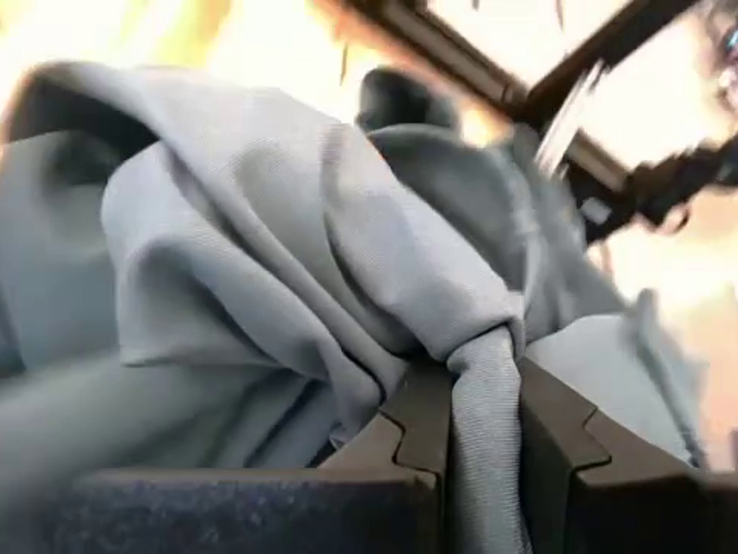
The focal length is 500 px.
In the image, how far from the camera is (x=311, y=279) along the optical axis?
0.318 ft

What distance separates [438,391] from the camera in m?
0.080

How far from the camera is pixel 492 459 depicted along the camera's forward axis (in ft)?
0.248

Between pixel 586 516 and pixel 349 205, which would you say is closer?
pixel 586 516

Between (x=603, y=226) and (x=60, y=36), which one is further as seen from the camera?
(x=603, y=226)

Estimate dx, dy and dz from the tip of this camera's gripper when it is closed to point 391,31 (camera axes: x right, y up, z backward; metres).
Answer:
(0.003, 0.279, -0.418)

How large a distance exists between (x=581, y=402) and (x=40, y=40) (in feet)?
1.168

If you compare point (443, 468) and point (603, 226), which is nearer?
point (443, 468)

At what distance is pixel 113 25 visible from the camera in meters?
0.338

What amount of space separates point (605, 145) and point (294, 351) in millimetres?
701

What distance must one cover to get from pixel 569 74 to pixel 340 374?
1.712ft

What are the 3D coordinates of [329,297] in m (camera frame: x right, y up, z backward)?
(-0.007, -0.004, -0.097)

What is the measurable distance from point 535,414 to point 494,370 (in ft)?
0.052

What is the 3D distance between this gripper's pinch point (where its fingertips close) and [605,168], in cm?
63.5

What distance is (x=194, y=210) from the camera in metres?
0.099

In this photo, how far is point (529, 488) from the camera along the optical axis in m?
0.070

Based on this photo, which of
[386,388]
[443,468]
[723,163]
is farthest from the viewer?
[723,163]

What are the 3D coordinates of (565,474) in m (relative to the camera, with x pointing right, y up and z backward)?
(0.023, -0.023, -0.056)

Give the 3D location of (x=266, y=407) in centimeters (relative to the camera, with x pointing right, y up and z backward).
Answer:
(-2.2, -2.8, -11.1)

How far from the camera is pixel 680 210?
0.645 metres

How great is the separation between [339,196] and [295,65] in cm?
36.7

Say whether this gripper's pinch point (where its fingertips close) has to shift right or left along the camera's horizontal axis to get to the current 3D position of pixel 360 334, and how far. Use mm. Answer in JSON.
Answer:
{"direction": "left", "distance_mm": 22}

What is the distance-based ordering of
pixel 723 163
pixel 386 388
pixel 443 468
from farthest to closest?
pixel 723 163 → pixel 386 388 → pixel 443 468

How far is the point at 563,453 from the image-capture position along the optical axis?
0.059 metres

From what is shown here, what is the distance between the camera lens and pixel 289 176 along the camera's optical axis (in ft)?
0.337

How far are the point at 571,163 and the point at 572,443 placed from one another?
62.7cm

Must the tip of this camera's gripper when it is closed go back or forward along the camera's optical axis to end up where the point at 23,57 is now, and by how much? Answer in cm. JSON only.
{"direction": "forward", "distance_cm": 18.7}
